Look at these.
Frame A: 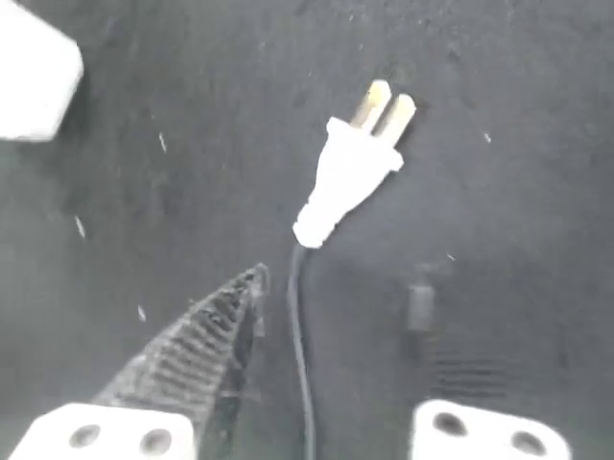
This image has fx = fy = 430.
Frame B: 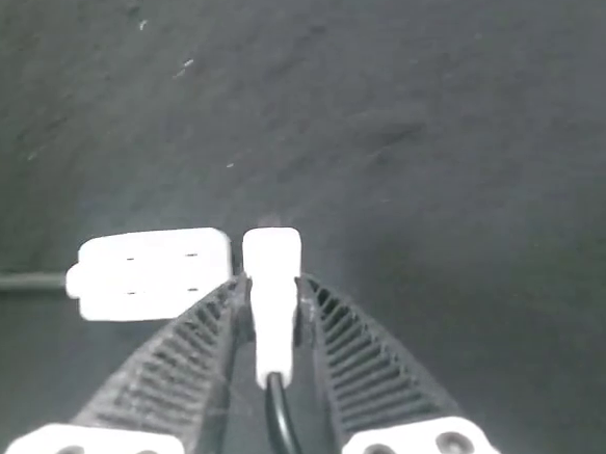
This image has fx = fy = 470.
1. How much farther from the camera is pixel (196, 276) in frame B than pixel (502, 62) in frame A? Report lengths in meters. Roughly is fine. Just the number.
0.03
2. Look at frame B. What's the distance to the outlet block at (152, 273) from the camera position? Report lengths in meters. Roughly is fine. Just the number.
0.17
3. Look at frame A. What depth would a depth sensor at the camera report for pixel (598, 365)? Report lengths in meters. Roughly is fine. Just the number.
0.15
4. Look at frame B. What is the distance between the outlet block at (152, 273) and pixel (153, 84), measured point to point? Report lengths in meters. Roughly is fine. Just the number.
0.08
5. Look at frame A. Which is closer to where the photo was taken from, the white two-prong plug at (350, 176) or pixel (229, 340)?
pixel (229, 340)
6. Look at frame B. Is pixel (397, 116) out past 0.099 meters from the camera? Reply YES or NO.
YES
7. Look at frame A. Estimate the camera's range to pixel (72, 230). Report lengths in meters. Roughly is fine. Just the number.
0.15
